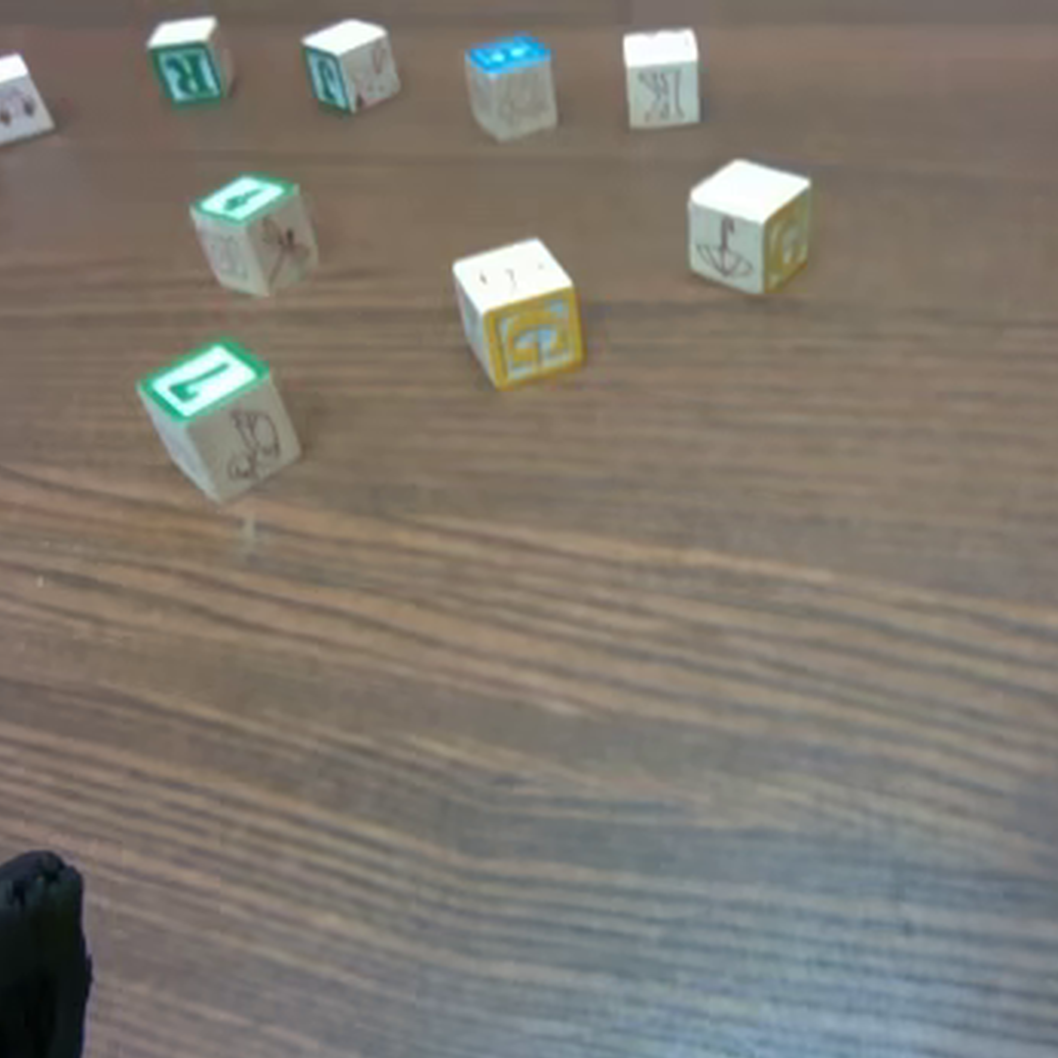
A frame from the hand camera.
Along the camera's left-right direction, which way would the web cube near (512, 285) have to move to get closer to the teal-lettered cube near (215, 402): left or right? -> Left.
Which of the two gets the larger horizontal pixel coordinate, the teal-lettered cube near (215, 402) or the web cube near (512, 285)? -> The web cube.
